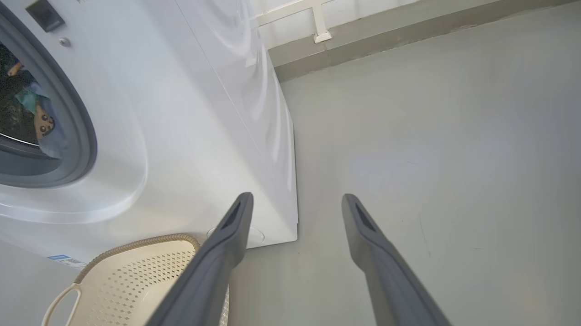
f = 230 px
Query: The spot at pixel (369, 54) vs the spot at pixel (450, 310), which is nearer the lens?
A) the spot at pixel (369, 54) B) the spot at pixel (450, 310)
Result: B
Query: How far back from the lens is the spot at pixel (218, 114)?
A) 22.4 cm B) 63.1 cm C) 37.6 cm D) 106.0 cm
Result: A
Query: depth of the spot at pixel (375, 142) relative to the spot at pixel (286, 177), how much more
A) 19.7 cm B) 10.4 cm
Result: B
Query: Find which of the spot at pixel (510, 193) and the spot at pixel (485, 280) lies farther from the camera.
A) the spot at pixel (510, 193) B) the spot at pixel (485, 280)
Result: A
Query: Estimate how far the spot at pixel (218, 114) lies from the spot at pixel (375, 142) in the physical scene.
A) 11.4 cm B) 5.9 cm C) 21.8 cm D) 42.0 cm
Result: D
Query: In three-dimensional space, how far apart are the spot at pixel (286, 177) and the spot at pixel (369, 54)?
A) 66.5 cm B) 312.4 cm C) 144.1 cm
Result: A
